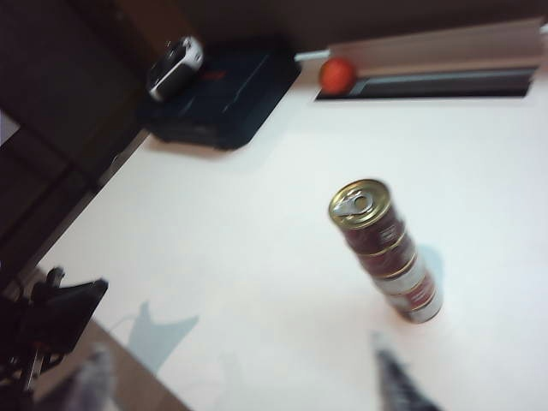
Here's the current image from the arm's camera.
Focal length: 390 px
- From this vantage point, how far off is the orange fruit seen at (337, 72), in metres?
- Around 0.722 metres.
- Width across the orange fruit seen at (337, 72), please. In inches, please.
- Approximately 2.7 inches.
